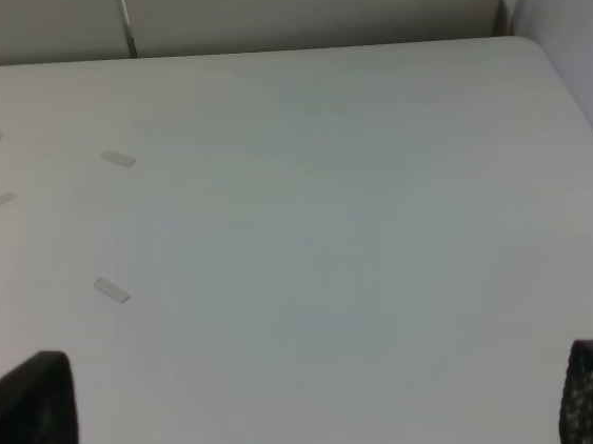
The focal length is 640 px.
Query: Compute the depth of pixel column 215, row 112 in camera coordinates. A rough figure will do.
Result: 61 cm
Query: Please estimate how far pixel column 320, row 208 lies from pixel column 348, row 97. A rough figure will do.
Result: 16 cm
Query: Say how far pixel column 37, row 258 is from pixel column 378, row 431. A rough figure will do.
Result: 28 cm
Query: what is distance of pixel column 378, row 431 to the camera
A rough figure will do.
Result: 38 cm
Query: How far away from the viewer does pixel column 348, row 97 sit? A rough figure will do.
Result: 63 cm
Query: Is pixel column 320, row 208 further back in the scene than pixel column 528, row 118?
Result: no
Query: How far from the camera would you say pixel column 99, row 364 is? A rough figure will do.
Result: 42 cm
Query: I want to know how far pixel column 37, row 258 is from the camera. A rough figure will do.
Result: 48 cm
